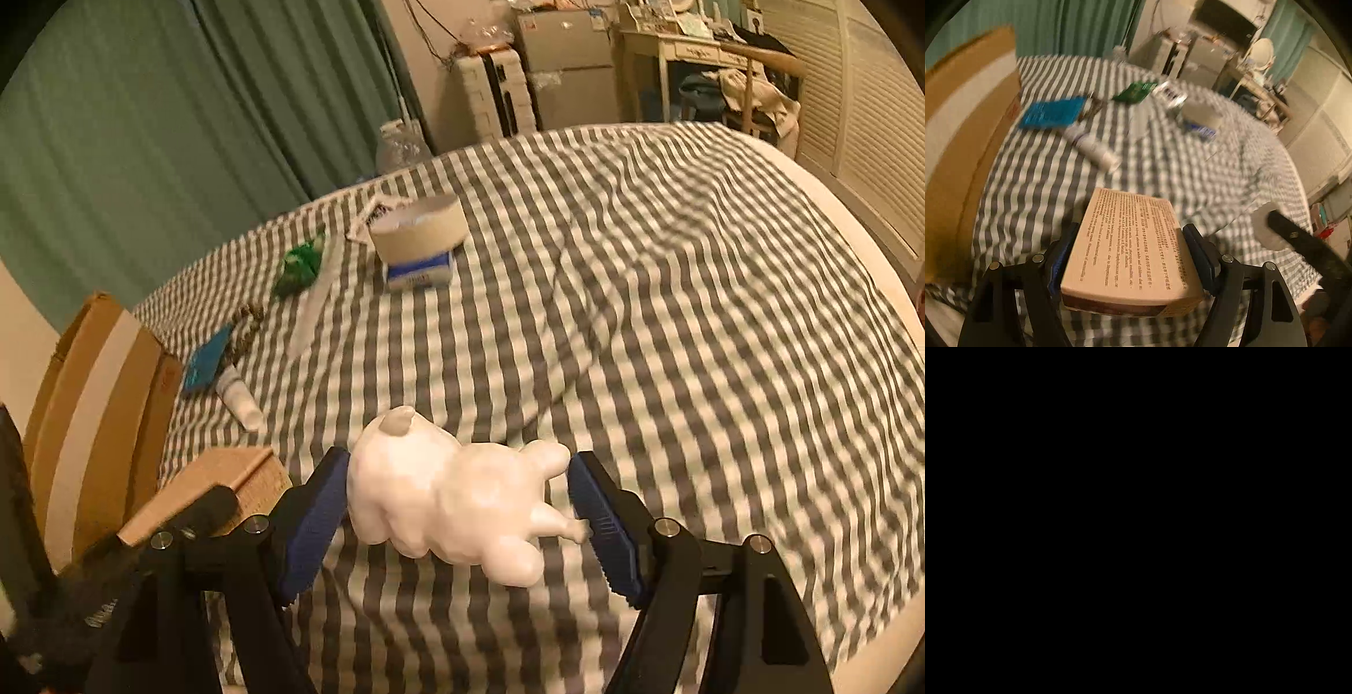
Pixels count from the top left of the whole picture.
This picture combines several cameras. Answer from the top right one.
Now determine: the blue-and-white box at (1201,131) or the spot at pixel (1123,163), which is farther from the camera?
blue-and-white box at (1201,131)
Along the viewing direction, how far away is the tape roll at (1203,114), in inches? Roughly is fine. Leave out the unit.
10
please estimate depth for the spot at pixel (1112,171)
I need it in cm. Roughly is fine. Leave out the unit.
21
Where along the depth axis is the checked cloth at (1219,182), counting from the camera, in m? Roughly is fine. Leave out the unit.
0.25
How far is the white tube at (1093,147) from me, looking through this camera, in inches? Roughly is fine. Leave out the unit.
8
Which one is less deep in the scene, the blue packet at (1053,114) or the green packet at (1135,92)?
blue packet
